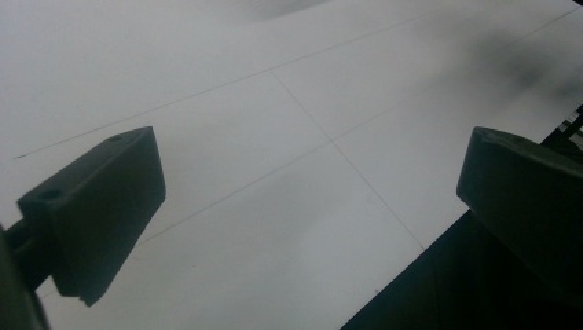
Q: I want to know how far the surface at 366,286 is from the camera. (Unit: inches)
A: About 7.6 inches
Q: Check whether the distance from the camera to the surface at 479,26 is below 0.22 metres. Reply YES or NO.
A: NO
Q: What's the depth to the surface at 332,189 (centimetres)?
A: About 22.5 centimetres
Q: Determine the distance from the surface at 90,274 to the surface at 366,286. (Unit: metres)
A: About 0.169 metres
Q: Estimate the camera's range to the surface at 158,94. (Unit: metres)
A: About 0.240 metres
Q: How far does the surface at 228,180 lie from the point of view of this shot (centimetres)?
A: About 21.3 centimetres
